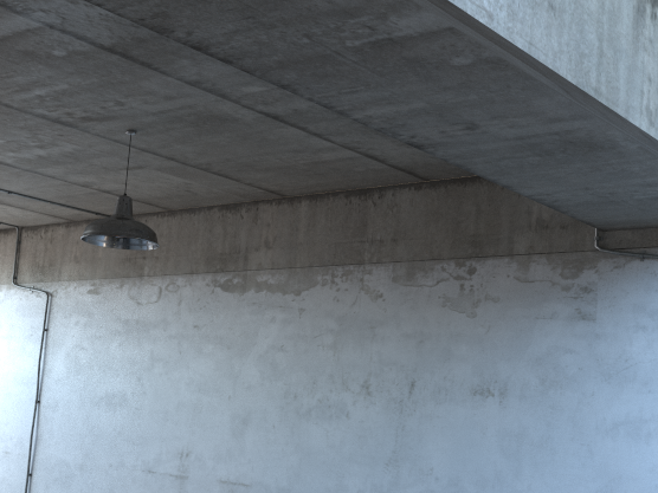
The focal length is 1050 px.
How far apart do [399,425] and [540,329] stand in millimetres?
1300

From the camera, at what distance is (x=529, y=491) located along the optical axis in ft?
22.2

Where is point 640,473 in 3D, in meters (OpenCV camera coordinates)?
(1.91, 1.39, 6.32)

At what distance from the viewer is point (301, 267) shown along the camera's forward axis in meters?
8.39

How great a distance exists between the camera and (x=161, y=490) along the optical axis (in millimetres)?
8948

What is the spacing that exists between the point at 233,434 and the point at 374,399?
1449mm

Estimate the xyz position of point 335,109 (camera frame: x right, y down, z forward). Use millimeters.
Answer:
(30, -602, 4637)

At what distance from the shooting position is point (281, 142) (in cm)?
701

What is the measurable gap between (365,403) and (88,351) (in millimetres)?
3325

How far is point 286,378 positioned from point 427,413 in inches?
54.0

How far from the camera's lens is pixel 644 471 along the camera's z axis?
630 cm

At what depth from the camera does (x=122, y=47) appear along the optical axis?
17.9 ft

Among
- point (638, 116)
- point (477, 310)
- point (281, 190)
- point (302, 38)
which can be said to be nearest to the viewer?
point (302, 38)

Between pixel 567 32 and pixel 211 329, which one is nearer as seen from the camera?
pixel 567 32

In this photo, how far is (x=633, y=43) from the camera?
456cm

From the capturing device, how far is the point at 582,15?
4.18 meters

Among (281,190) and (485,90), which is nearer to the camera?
(485,90)

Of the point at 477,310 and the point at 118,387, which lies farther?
the point at 118,387

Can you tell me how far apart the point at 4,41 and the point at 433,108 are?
2.39 meters

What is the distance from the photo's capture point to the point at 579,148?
4.94 metres

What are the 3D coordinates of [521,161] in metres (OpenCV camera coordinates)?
(0.96, -0.43, 5.25)

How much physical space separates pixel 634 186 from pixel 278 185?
3.35 m

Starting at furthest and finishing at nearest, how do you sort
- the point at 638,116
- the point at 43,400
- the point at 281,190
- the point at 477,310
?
the point at 43,400 → the point at 281,190 → the point at 477,310 → the point at 638,116
